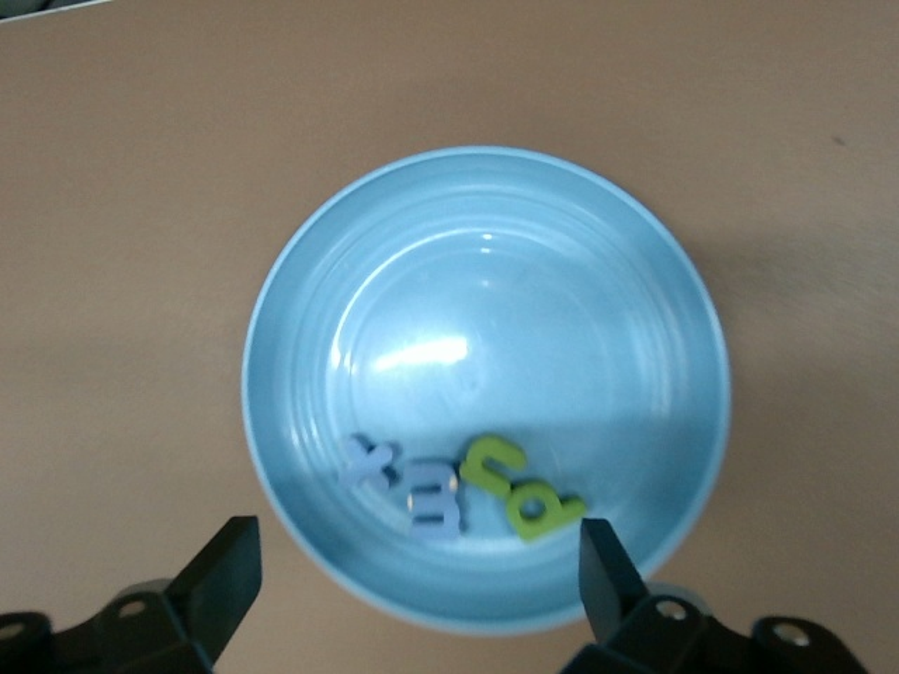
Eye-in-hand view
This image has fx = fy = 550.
Q1. distance from camera to the blue plate at (485,253)?
A1. 23.8 cm

Q2. The blue plate at (485,253): how far above or below the gripper axis, as the wrist camera sees it?
A2. up by 9.4 cm

Q3. Check whether the blue plate at (485,253) lies right of the TCP.
A3. yes

